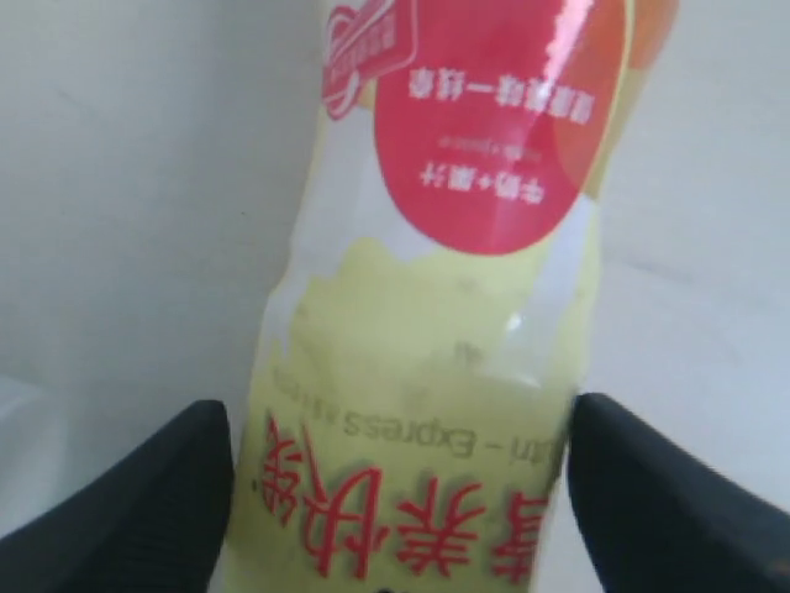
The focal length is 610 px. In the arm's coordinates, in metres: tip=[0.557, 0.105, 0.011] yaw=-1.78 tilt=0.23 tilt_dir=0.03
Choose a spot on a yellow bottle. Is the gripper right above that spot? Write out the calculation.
Yellow bottle: pixel (444, 345)
Spot straight below the gripper: (400, 444)
Error right in the image: about 0.006 m
Error up in the image: about 0.028 m
Image right, in the arm's axes = (cos(yaw), sin(yaw)) = (cos(-1.78), sin(-1.78)) = (-0.208, -0.978)
Image up, in the arm's axes = (-sin(yaw), cos(yaw)) = (0.978, -0.208)
Move = error right * image right + error up * image up = 0.006 * (-0.208, -0.978) + 0.028 * (0.978, -0.208) = (0.026, -0.012) m
New position = tip + move = (0.557, 0.105) + (0.026, -0.012) = (0.583, 0.093) m
Length of the move = sqrt(0.026^2 + (-0.012)^2) = 0.029 m
Lined up (within 0.02 m)? 0.029 >= 0.02, so no
